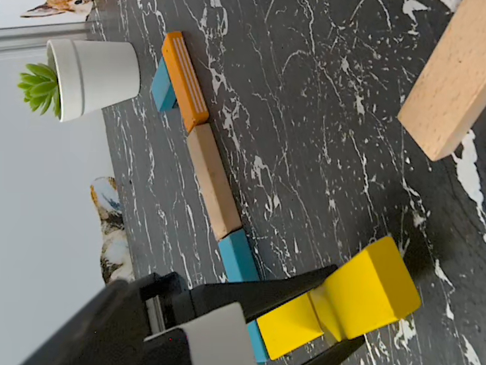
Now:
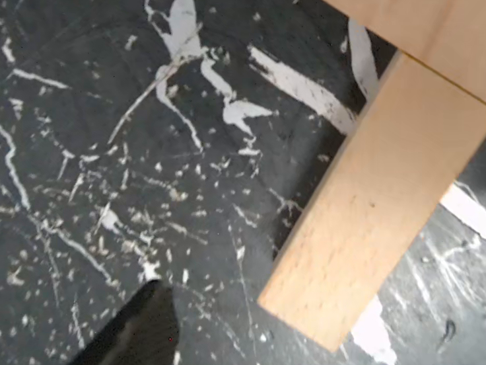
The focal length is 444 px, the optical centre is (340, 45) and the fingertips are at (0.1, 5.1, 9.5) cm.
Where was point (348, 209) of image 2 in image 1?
[446, 62]
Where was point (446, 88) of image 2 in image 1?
out of view
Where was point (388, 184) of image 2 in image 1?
[469, 48]
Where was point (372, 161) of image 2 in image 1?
[461, 31]
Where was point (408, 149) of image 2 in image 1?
[481, 26]
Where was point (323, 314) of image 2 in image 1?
[428, 132]
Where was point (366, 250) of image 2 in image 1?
[454, 91]
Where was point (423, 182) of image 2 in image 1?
out of view
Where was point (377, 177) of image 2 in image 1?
[463, 42]
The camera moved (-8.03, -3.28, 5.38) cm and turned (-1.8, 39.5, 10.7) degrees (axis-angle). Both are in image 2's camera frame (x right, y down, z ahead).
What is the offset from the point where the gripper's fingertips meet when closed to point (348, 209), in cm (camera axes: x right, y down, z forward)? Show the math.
Match in image 1: (446, 62)
Lens distortion: small
Corrected for the turn = (446, 62) rotated by (1.8, -39.5, -10.7) degrees = (125, 58)
Shift in x = 125 - 348 = -223 px
Pixels from centre = 125 - 340 = -215 px
Depth = (focal length * move right - pixels from centre * move ahead) / shift = (444 * (-8.03) - (-215) * 5.38) / (-223) = (-3565.32 - (-1156.7)) / (-223) = -2408.62 / (-223) = 10.8 cm
Right of the camera ≈ 0.2 cm
Down from the camera ≈ 3.7 cm
From the fingertips = (right, down, depth) - fingertips = (0.2, 3.7, 10.8) - (0.1, 5.1, 9.5) = (0.1, -1.4, 1.3) cm
Between the fingers? no
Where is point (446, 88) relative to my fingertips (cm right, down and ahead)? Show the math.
Match in image 1: out of view, so can't triangulate
Depth ≈ 10.1 cm
Right of the camera = (x - centre x) * depth / focal length = (446 - 340) * 10.1 / 444 = 2.4 cm
Down from the camera = (y - centre y) * depth / focal length = (88 - 45) * 10.1 / 444 = 1.0 cm
From the fingertips = (right, down, depth) - fingertips = (2.4, 1.0, 10.1) - (0.1, 5.1, 9.5) = (2.3, -4.1, 0.6) cm
Between the fingers? no
